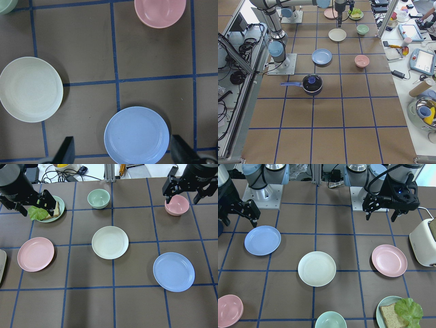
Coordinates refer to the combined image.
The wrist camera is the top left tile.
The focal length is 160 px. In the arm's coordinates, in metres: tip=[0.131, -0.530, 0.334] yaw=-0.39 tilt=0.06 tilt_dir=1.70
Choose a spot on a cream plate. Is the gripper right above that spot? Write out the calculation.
Cream plate: pixel (31, 88)
Going straight down, the gripper lands at: (117, 96)
Error right in the image ≈ -0.273 m
Error up in the image ≈ 0.028 m
Image right, in the arm's axes = (cos(yaw), sin(yaw)) = (cos(-0.39), sin(-0.39)) = (0.925, -0.380)
Image up, in the arm's axes = (-sin(yaw), cos(yaw)) = (0.380, 0.925)
Move = error right × image right + error up × image up = -0.273 × (0.925, -0.380) + 0.028 × (0.380, 0.925) = (-0.242, 0.130) m
Goal = tip + move = (0.131, -0.530) + (-0.242, 0.130) = (-0.111, -0.400) m
Distance to move = √((-0.242)² + 0.130²) = 0.275 m
Lined up (within 0.02 m)? 0.275 ≥ 0.02, so no
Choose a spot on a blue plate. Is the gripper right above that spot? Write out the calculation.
Blue plate: pixel (137, 134)
Going straight down, the gripper lands at: (117, 96)
Error right in the image ≈ 0.062 m
Error up in the image ≈ -0.126 m
Image right, in the arm's axes = (cos(yaw), sin(yaw)) = (cos(-0.39), sin(-0.39)) = (0.925, -0.380)
Image up, in the arm's axes = (-sin(yaw), cos(yaw)) = (0.380, 0.925)
Move = error right × image right + error up × image up = 0.062 × (0.925, -0.380) + (-0.126) × (0.380, 0.925) = (0.009, -0.140) m
Goal = tip + move = (0.131, -0.530) + (0.009, -0.140) = (0.140, -0.670) m
Distance to move = √(0.009² + (-0.140)²) = 0.140 m
Lined up (within 0.02 m)? 0.140 ≥ 0.02, so no
